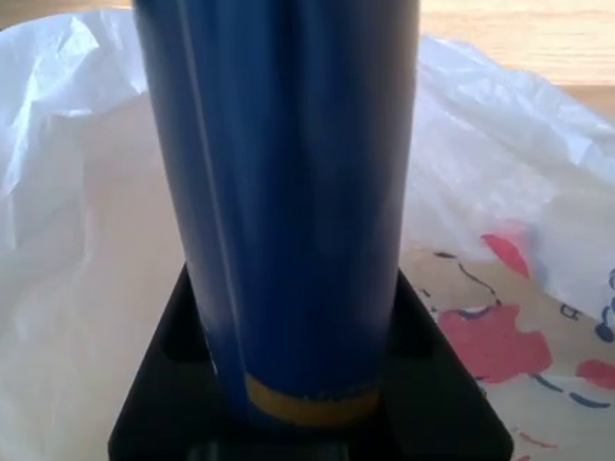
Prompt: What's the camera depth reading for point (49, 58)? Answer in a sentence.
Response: I'd say 10.4 centimeters.

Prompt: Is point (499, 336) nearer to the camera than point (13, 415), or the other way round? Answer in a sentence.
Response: That's point (13, 415).

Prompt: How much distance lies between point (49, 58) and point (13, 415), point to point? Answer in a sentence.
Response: I'd say 10.2 centimeters.

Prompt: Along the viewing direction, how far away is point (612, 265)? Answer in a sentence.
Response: Its depth is about 19.0 centimeters.

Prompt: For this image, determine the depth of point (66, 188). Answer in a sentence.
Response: The depth is 11.3 centimeters.

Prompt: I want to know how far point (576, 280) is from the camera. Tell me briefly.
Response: Approximately 19.7 centimeters.

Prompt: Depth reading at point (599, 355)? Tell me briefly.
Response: 19.5 centimeters from the camera.

